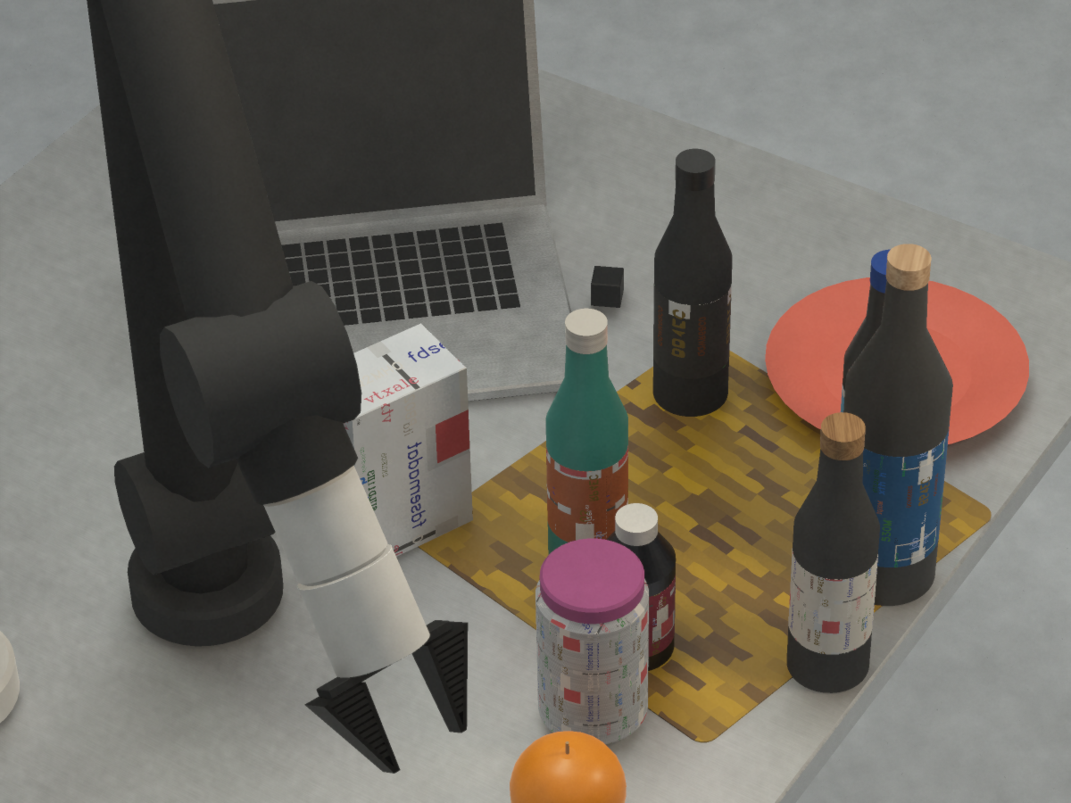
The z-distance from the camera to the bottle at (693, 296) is 2.42 m.
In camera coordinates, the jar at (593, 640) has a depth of 2.16 m.
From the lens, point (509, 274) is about 2.62 m away.
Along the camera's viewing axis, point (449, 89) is 2.64 m out.
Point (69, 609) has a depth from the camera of 2.35 m.
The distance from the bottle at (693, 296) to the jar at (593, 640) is 0.36 m.
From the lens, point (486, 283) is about 2.61 m away.
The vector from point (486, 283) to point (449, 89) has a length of 0.17 m.
